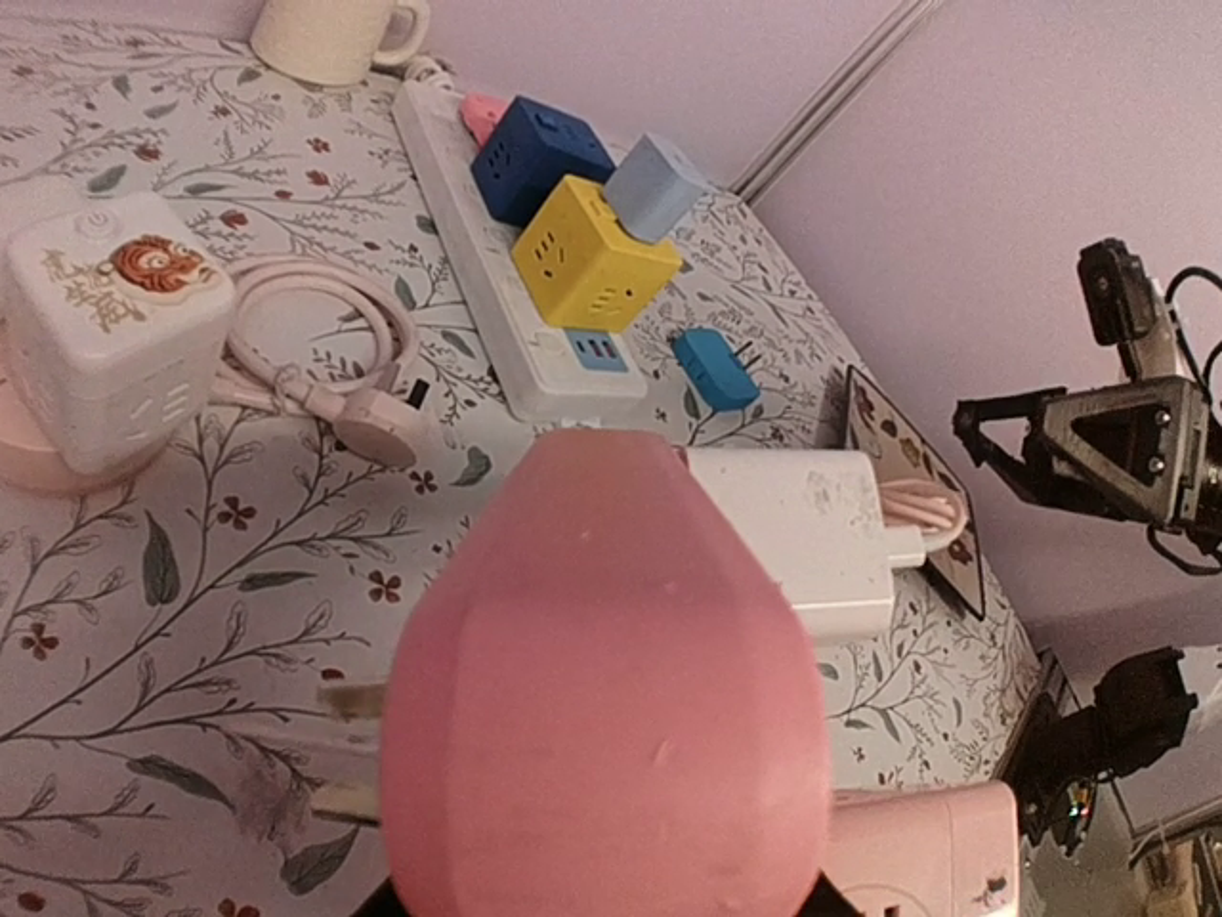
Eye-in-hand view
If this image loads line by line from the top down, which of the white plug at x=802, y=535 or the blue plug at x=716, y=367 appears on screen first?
the blue plug
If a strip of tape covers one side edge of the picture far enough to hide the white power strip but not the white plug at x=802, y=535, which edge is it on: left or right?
left
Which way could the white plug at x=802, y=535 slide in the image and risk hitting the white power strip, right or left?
left
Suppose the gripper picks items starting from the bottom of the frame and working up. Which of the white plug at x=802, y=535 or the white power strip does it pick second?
the white power strip
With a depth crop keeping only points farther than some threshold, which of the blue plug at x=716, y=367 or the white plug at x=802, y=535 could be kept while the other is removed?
the blue plug
